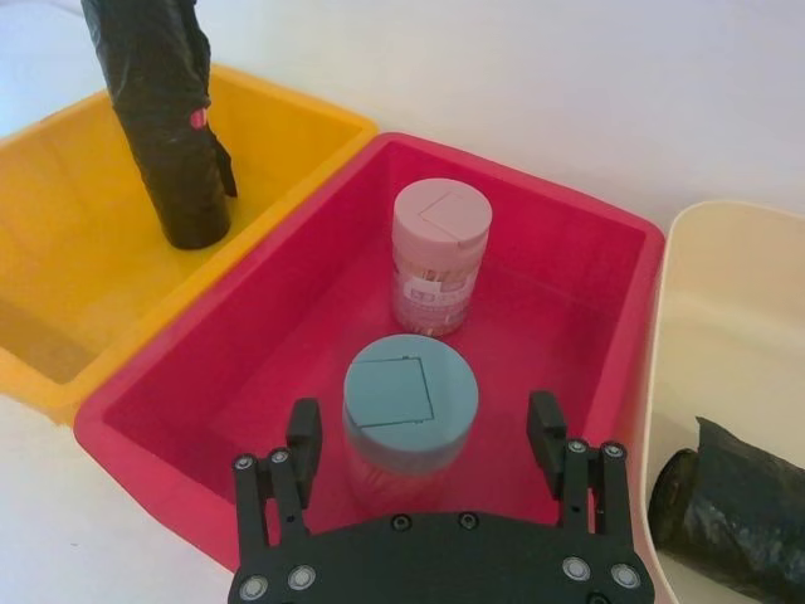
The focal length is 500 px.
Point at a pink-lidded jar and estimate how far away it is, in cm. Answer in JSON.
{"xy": [438, 258], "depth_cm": 24.1}
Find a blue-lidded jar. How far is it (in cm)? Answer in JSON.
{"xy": [410, 403], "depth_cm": 17.5}
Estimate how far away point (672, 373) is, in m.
0.294
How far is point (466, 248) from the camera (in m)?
0.239
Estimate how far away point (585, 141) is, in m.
0.346
